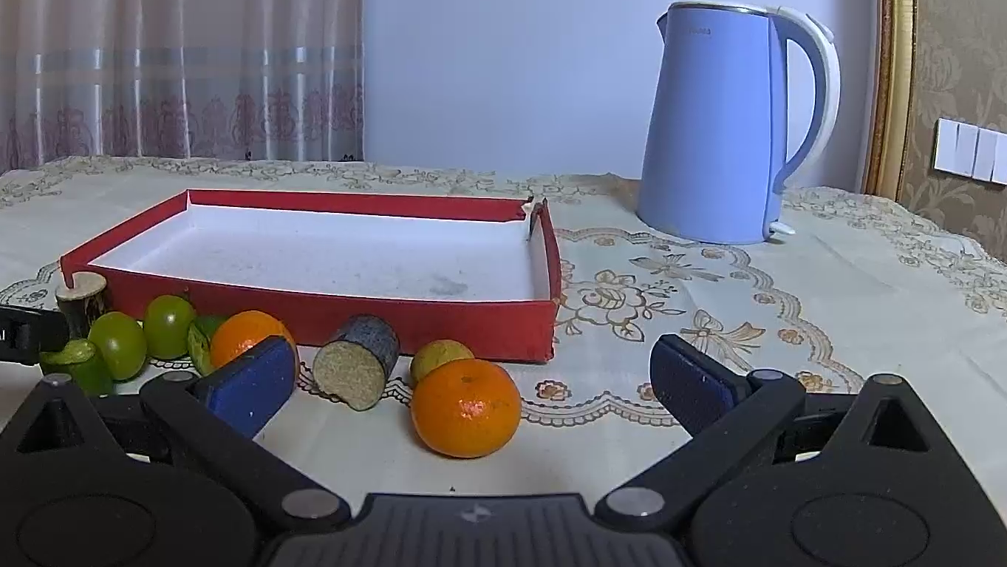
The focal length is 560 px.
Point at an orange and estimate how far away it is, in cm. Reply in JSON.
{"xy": [467, 407], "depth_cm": 20.8}
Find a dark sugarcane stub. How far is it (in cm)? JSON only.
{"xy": [80, 297], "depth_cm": 25.1}
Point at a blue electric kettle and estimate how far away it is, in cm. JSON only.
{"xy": [728, 128], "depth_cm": 47.5}
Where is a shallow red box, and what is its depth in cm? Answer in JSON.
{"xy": [330, 303], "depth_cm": 27.3}
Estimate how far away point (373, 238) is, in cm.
45.5
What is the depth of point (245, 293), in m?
0.275
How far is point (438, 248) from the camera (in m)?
0.437
